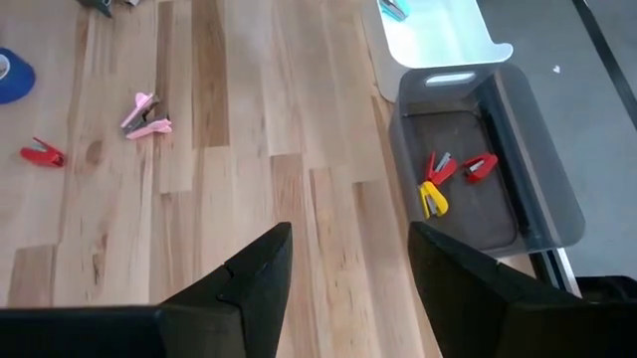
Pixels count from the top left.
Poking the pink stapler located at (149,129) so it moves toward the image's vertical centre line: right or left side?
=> Left.
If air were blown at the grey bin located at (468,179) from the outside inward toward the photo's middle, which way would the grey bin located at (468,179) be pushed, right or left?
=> Left.
